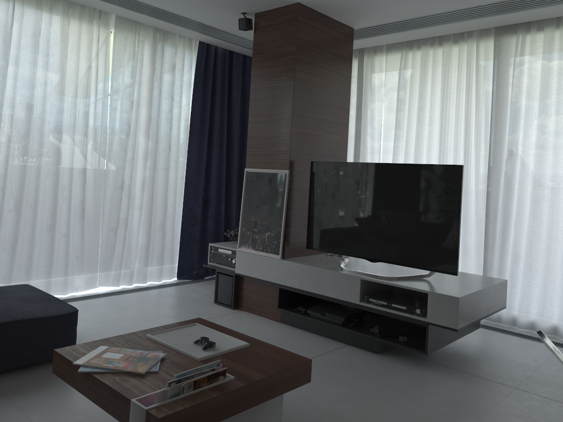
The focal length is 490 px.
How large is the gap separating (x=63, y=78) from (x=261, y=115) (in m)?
1.72

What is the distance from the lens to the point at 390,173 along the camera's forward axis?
3416 mm

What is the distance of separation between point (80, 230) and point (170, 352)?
8.31ft

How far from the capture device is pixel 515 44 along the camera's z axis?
4029 mm

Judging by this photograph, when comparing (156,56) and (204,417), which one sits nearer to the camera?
(204,417)

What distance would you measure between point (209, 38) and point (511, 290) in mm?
3723

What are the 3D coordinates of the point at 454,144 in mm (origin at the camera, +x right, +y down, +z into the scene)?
(1602, -620, 4470)

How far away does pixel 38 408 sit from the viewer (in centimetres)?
237

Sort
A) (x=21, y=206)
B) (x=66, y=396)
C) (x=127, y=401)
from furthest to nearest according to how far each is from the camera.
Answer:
1. (x=21, y=206)
2. (x=66, y=396)
3. (x=127, y=401)

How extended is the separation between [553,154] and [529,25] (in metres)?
1.12

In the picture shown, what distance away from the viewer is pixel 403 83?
477cm

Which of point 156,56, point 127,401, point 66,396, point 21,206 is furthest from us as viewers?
point 156,56

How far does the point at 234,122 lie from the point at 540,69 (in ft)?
10.3

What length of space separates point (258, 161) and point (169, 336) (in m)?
1.97

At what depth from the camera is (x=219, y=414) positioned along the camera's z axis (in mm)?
1850

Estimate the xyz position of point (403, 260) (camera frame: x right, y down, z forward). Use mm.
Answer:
(834, 337, 3364)

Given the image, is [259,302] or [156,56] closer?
[259,302]

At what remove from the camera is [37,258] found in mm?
4162

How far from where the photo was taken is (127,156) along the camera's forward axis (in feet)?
15.4

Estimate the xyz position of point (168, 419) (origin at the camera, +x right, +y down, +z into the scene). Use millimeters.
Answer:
(-374, 686, 1678)

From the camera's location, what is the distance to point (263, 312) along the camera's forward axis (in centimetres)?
406

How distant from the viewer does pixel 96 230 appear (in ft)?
14.7

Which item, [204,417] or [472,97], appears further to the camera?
[472,97]
